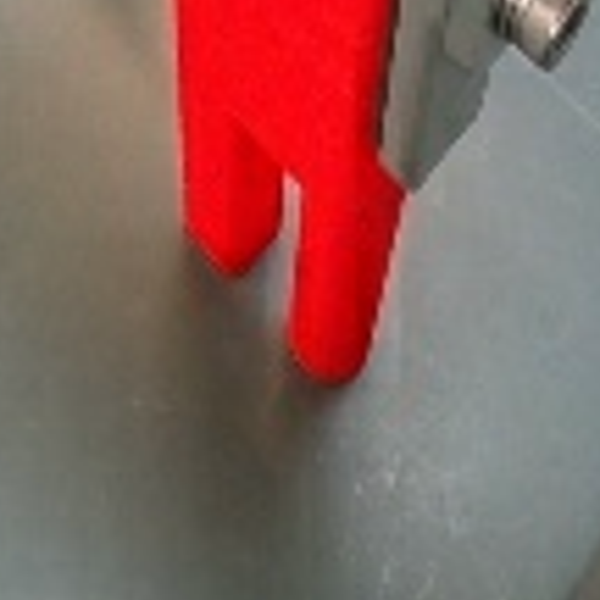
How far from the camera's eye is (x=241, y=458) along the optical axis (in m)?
0.199

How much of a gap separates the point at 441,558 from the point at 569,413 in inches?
1.65

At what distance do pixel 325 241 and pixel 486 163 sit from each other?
0.079 meters

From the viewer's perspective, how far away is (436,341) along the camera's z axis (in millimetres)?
214

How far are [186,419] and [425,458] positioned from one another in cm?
5.5

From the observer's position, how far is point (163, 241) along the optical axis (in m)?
0.216

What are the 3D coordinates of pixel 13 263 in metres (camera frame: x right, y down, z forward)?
(-0.070, -0.007, 0.210)

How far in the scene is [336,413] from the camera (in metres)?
0.205

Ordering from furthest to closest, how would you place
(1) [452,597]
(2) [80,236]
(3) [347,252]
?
(2) [80,236] > (1) [452,597] > (3) [347,252]

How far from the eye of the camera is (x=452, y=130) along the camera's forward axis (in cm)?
13.6

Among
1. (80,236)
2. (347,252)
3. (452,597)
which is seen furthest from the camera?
(80,236)

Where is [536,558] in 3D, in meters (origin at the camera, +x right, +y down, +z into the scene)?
(0.051, 0.042, 0.197)

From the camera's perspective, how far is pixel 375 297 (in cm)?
18.8

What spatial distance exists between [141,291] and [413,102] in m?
0.102

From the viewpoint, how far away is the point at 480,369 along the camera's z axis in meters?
0.212

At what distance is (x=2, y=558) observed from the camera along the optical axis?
0.186m

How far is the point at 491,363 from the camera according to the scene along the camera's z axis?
213 millimetres

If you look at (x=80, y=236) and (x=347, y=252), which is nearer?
(x=347, y=252)

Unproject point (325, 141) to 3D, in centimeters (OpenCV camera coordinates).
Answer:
(0.4, -2.1, 15.2)

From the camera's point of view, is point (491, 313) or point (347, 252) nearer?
point (347, 252)

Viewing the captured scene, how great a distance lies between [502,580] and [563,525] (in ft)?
0.058

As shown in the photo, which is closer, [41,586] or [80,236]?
[41,586]
